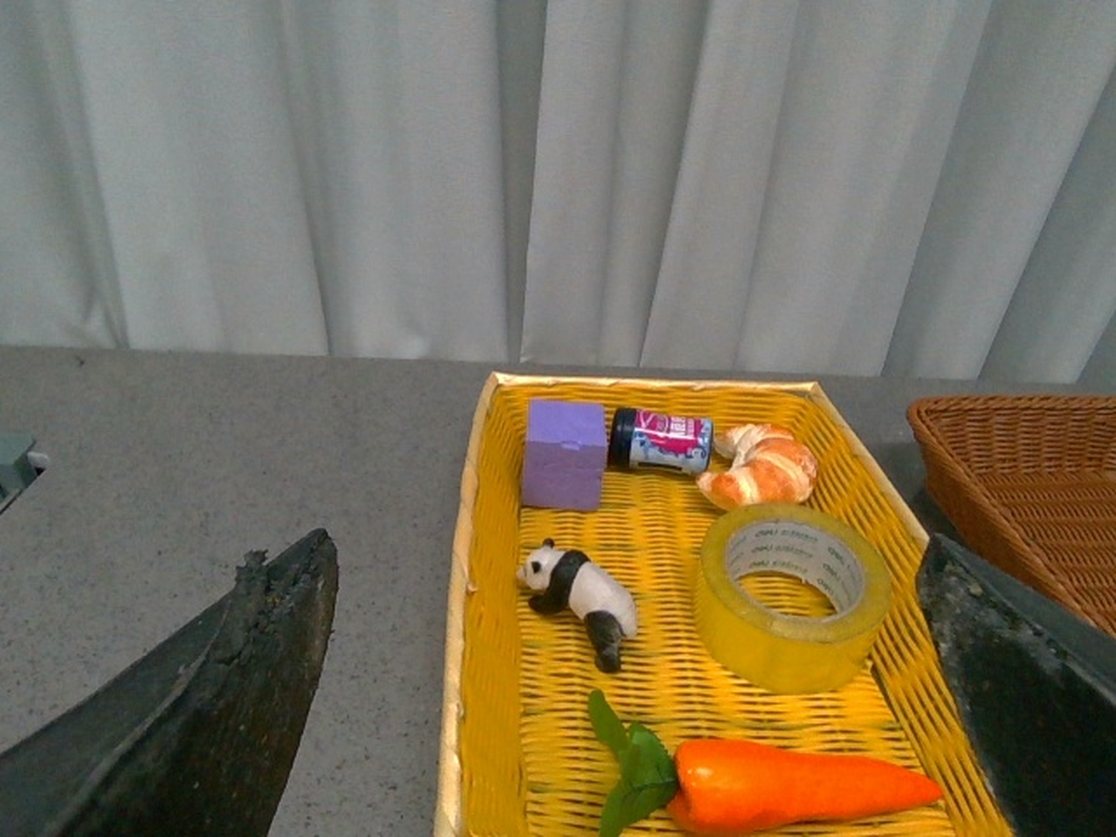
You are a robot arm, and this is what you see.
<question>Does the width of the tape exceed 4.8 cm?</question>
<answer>Yes</answer>
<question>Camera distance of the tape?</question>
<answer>Around 37.6 cm</answer>
